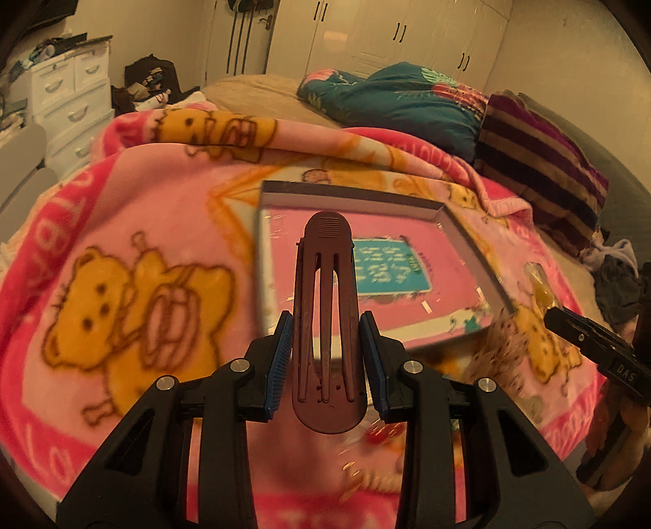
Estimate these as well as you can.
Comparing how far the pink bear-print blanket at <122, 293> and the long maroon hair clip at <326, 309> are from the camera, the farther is the pink bear-print blanket.
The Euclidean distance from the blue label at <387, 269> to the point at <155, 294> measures 10 inches.
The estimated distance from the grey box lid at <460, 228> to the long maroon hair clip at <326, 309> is 13 inches.
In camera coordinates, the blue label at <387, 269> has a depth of 12 inches.
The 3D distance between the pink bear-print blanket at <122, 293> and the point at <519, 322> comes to 20 inches.
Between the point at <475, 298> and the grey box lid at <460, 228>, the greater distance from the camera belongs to the grey box lid at <460, 228>.
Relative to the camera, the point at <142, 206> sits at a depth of 10 inches.
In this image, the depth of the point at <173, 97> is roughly 52 inches.
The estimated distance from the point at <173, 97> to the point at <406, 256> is 80 inches.
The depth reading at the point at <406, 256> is 12 inches.
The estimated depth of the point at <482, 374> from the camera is 8 inches.
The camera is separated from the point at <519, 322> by 11 inches.
